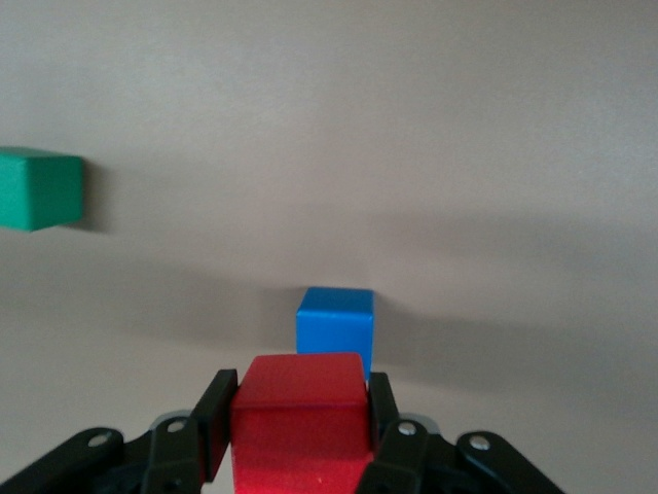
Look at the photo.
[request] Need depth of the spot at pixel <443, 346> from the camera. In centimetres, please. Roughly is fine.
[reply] About 30 cm
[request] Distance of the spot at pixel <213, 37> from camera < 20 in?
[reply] Yes
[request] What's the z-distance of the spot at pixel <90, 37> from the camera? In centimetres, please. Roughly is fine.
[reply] About 27 cm
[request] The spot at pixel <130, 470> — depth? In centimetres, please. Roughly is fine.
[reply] About 10 cm
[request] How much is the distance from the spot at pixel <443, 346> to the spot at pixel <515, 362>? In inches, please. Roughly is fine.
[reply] About 2 in
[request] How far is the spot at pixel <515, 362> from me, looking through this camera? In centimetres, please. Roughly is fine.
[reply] About 30 cm
